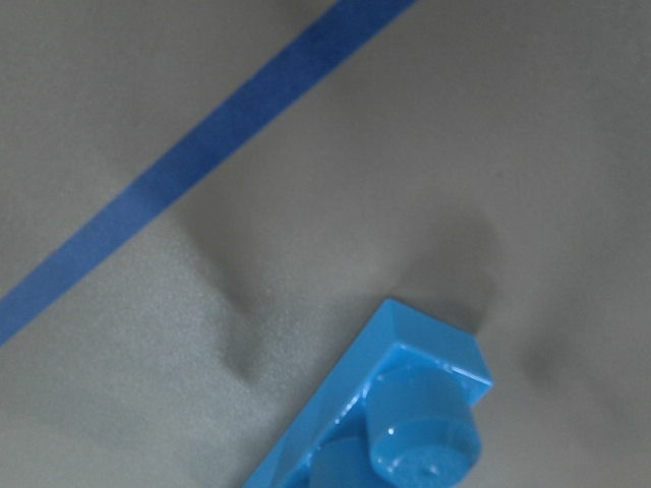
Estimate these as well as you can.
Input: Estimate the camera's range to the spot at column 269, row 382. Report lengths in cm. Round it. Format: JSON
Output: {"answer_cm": 16}
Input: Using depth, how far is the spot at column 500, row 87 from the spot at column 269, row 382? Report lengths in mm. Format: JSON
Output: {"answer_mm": 111}
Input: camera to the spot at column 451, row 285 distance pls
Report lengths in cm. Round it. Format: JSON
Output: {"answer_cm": 14}
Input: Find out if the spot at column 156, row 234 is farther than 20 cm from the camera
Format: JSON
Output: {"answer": false}
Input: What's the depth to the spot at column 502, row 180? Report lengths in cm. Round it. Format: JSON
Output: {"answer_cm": 12}
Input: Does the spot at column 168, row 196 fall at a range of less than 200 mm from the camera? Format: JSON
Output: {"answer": true}
